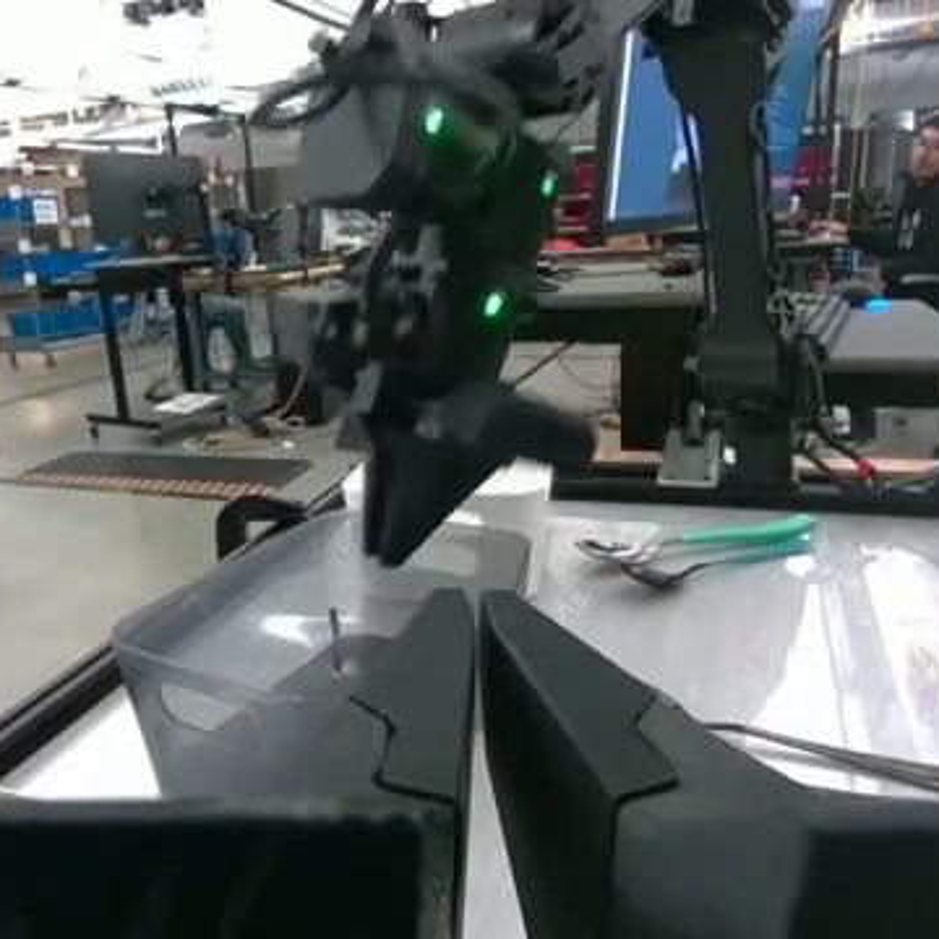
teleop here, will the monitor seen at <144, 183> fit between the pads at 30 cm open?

No

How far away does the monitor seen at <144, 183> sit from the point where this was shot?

431 cm

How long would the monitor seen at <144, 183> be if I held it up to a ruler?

60 cm

